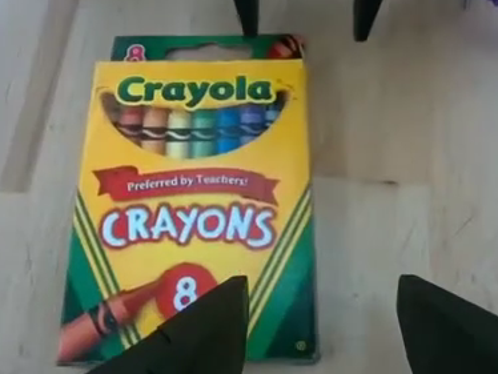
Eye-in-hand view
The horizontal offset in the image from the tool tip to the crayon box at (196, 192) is 0.037 m left.
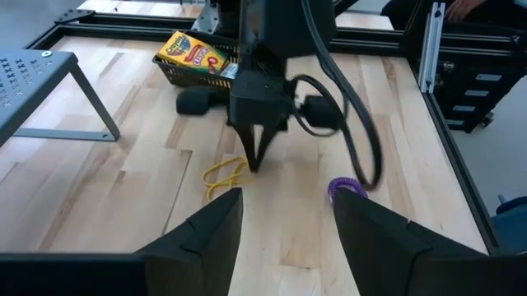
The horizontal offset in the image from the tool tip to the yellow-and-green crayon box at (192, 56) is 0.132 m left.
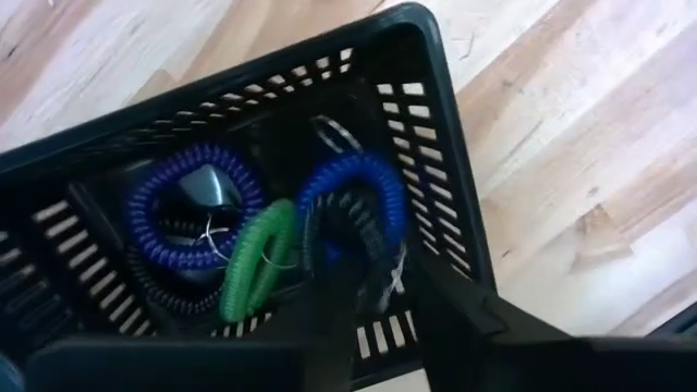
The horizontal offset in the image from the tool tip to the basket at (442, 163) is 0.017 m right.
